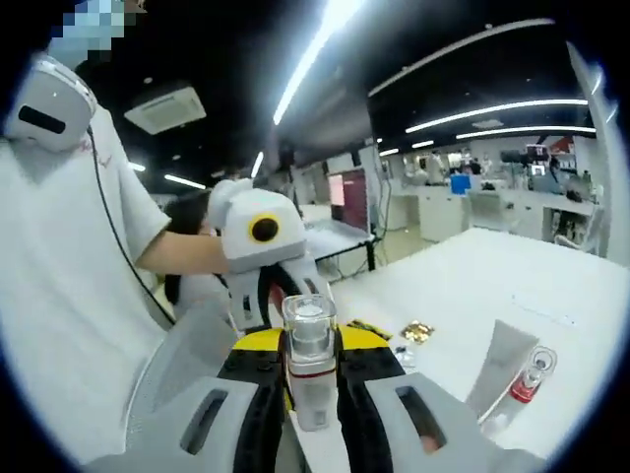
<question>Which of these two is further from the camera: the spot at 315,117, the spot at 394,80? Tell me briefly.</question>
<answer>The more distant is the spot at 394,80.</answer>
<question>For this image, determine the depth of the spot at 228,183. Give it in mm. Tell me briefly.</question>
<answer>It's about 186mm away.</answer>
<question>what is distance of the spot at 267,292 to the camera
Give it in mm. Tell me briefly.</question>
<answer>Approximately 194mm.</answer>
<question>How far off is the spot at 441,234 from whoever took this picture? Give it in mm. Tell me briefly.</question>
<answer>2432mm, roughly.</answer>
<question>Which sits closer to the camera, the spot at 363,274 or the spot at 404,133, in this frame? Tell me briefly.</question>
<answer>The spot at 363,274 is closer to the camera.</answer>
